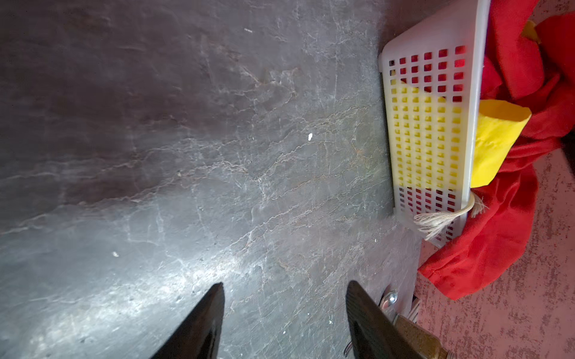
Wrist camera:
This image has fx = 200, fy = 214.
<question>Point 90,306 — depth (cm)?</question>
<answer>11.2 centimetres</answer>
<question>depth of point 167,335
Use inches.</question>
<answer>5.6 inches</answer>
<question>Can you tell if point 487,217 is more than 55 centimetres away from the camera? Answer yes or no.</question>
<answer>no</answer>
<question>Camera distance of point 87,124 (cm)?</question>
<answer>10.1 centimetres</answer>
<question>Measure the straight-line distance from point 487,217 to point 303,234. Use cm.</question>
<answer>22.2 centimetres</answer>
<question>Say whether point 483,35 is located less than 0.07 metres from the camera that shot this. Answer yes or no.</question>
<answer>no</answer>
